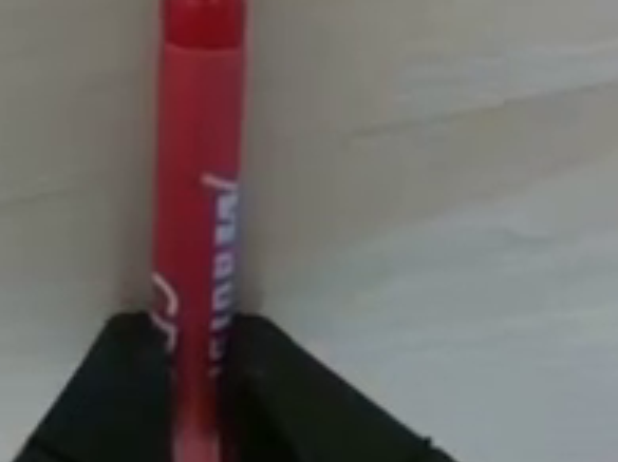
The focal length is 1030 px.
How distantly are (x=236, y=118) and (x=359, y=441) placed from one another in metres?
0.033

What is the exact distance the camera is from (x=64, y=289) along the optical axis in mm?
105

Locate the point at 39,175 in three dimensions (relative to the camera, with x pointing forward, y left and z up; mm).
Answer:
(99, 27, 5)

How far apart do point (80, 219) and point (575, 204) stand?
49mm

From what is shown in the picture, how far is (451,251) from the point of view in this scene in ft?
0.358

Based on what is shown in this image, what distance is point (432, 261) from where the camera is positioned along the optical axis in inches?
4.31

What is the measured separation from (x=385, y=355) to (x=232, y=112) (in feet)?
0.112

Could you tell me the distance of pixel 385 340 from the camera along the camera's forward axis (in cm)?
11.3

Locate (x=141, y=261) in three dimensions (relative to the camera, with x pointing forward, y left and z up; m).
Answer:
(0.105, 0.018, -0.003)

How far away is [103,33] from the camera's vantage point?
0.093 m

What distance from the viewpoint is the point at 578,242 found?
111 millimetres

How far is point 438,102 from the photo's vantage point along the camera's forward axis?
102 millimetres

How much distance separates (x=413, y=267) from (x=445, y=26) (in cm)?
2.5

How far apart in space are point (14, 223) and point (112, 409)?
2.9 cm

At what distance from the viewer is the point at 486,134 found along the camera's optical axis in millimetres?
104

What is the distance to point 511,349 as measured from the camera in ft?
0.379

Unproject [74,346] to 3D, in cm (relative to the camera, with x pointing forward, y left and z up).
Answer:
(10.8, 2.5, -1.2)
